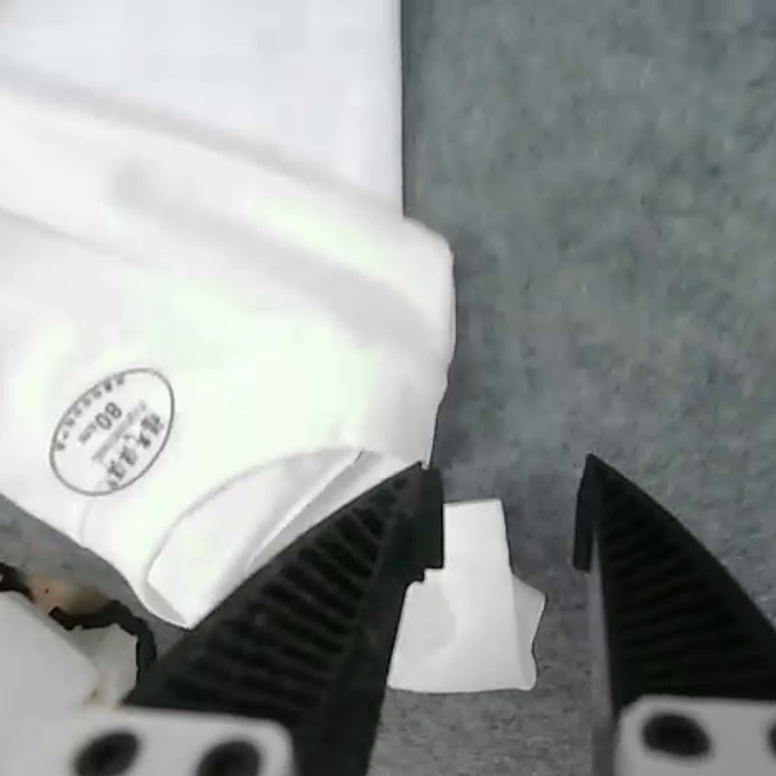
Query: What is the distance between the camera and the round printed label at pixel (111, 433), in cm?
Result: I'd estimate 19.4 cm.
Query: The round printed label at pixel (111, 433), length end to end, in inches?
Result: Estimated 1.6 in.
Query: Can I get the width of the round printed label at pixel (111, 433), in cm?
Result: Probably around 2.6 cm.
